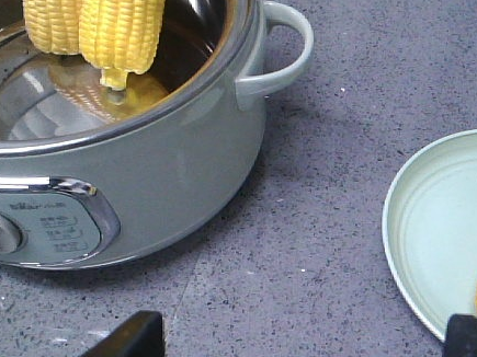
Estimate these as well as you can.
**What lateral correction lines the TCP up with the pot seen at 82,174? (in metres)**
Left by 0.108 m.

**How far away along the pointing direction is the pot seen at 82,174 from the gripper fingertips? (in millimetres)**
155 mm.

